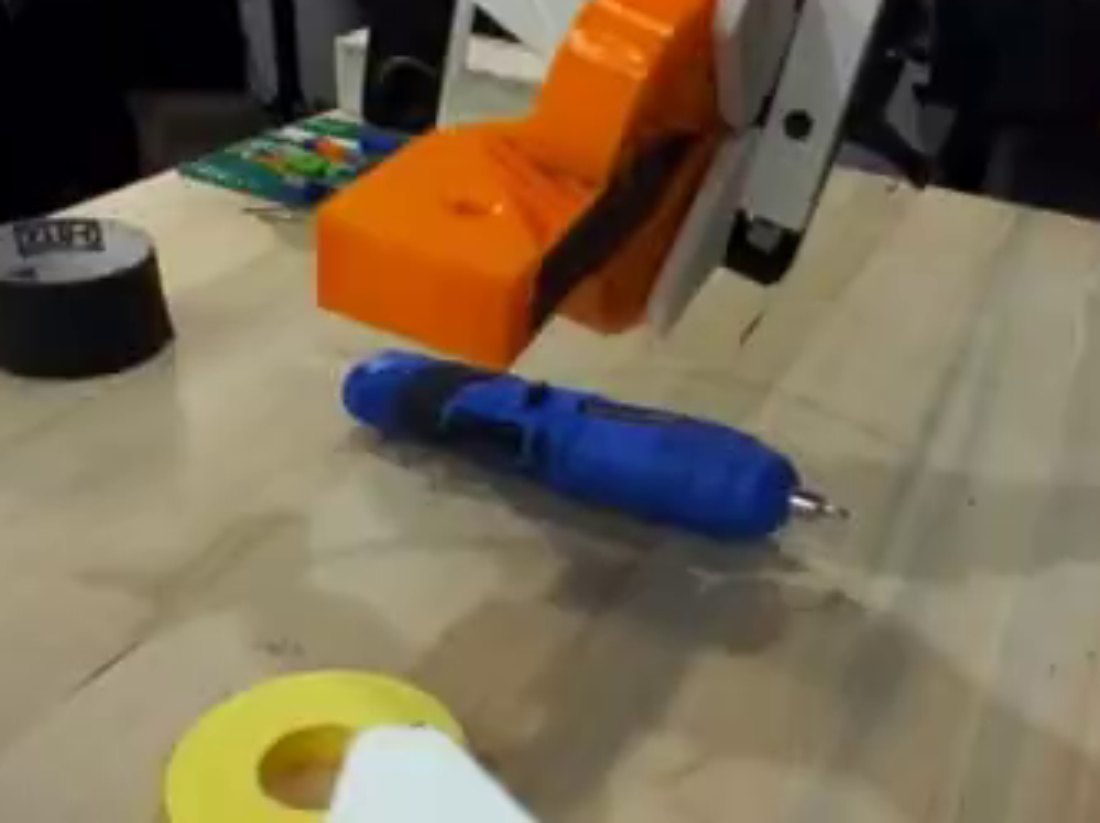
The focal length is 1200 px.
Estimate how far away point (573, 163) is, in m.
0.239
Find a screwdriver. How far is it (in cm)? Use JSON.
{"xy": [678, 470], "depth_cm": 48.5}
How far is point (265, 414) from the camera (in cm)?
55.7
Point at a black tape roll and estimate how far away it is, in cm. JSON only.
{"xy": [67, 302], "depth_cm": 54.7}
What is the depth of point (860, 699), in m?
0.434
